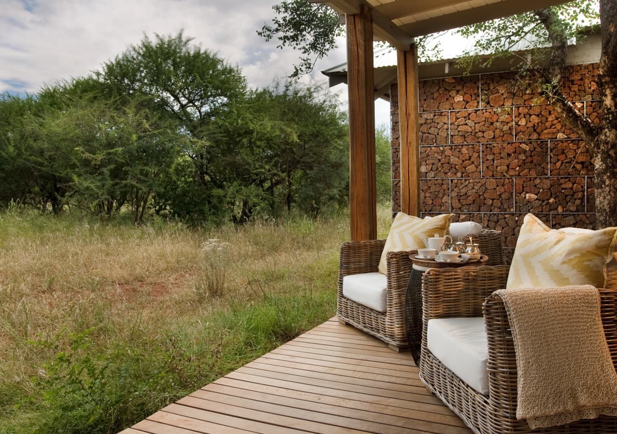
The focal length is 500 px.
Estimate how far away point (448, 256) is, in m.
2.617
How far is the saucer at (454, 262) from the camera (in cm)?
262.3
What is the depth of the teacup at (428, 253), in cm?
275.8
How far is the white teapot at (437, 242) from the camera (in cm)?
285.0
